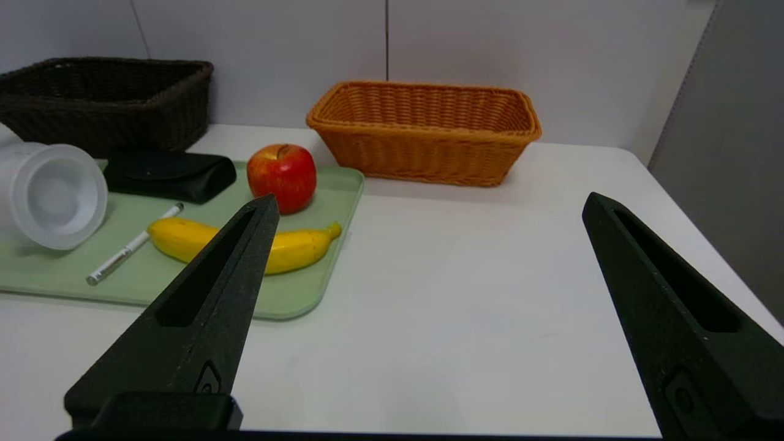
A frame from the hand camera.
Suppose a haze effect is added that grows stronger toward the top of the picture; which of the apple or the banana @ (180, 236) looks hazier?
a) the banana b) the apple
b) the apple

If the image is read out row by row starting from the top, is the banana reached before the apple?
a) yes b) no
b) no

